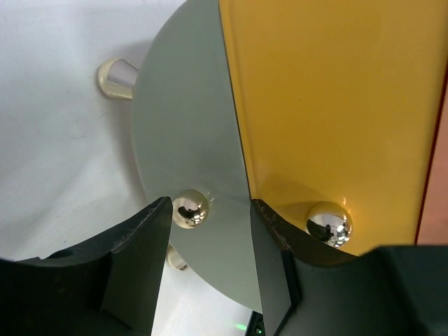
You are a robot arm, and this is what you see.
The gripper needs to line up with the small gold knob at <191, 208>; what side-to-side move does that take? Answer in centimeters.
1.0 cm to the left.
